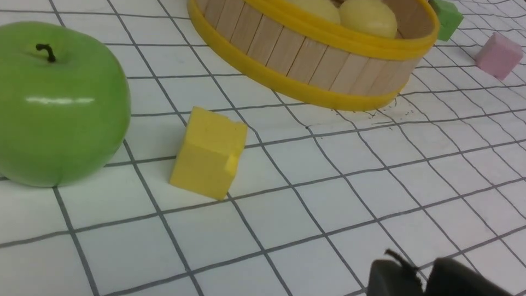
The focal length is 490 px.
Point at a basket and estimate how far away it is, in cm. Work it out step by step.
Location: (334, 67)
Opposite edges: (201, 37), (434, 43)
Apparent size = sqrt((434 - 201)**2 + (43 - 37)**2) = 233 px
Actual size ~ 18.9 cm
Distance from the camera = focal length * actual size / apparent size = 490 * 18.9 / 233 = 39.7 cm
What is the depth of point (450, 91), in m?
0.495
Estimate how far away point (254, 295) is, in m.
0.250
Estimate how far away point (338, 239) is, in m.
0.297
